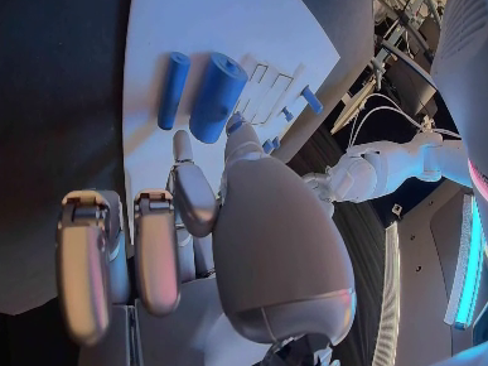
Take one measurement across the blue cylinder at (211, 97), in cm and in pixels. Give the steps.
Real span ≈ 3.1 cm
Opposite edges: (199, 93), (235, 105)
Span in the image = √((235 - 199)² + (105 - 93)²) = 38 px
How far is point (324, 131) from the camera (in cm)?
191.8
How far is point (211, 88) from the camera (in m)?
0.12
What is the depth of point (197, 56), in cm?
11.9
